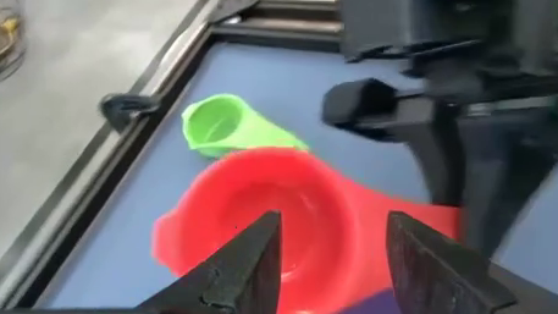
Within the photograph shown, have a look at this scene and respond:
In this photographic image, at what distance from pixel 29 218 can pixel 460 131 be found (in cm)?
187.1

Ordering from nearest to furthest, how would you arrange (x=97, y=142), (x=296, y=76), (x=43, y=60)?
1. (x=296, y=76)
2. (x=97, y=142)
3. (x=43, y=60)

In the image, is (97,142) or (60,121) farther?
(60,121)

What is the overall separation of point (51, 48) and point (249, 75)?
7.827 ft

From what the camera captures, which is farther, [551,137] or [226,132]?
[226,132]

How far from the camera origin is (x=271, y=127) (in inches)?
14.58

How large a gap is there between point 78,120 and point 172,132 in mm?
1718

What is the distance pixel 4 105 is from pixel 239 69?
7.304ft

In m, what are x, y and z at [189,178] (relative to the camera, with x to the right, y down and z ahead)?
(-0.089, 0.022, 0.401)

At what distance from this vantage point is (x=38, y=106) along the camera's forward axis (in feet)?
6.856

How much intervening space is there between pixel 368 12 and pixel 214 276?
4.53 inches

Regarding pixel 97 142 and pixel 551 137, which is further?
pixel 97 142

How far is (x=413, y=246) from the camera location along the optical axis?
84 millimetres

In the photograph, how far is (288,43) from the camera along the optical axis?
47.0 cm

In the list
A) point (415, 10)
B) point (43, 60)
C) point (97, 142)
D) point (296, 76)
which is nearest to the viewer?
point (415, 10)

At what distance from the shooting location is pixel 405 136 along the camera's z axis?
0.619 ft

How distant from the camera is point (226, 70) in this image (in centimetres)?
48.4

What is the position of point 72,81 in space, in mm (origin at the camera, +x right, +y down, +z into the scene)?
(-1086, -400, 2134)

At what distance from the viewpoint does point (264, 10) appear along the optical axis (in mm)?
509

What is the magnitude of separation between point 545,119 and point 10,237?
1925 millimetres

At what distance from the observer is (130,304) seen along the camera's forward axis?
343 millimetres

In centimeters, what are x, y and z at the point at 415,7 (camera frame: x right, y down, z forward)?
(4.7, -5.1, 13.2)

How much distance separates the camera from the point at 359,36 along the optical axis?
0.489 feet
